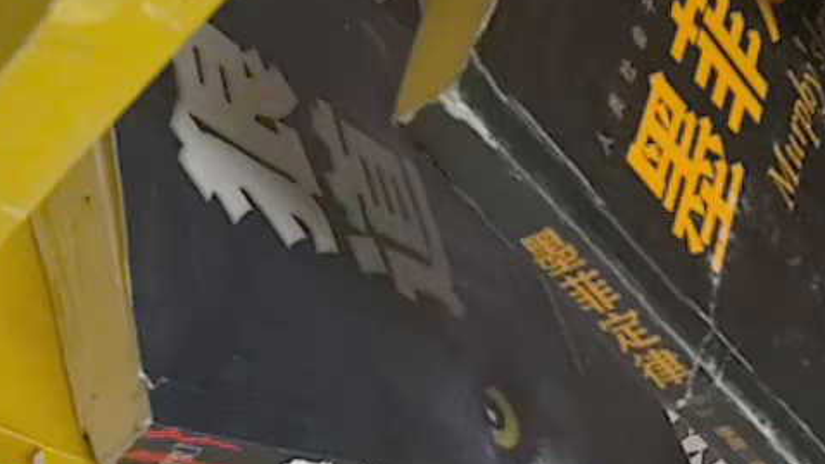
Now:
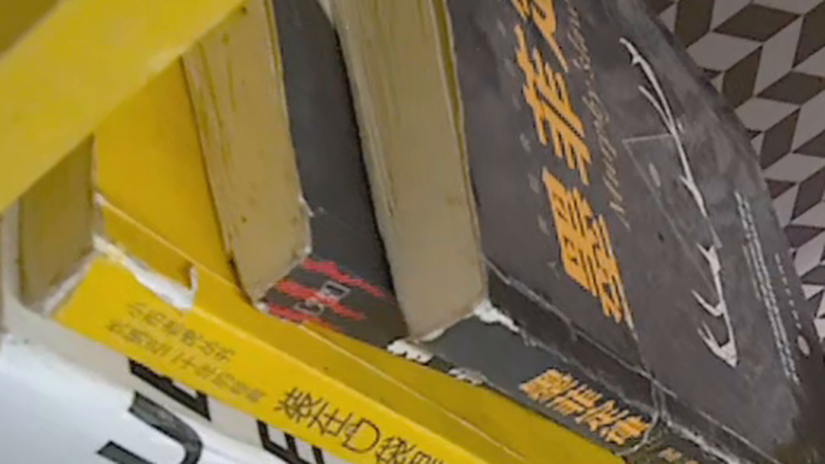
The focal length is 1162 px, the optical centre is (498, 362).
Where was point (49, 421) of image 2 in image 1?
out of view
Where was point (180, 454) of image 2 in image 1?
out of view
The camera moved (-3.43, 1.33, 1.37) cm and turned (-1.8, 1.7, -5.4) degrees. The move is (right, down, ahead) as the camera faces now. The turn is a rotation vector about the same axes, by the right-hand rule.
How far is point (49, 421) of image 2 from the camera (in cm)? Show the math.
In image 1: out of view, so can't triangulate
Depth by eye ≈ 16.3 cm
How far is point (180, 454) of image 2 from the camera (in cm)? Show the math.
In image 1: out of view, so can't triangulate
Depth by eye ≈ 17.8 cm
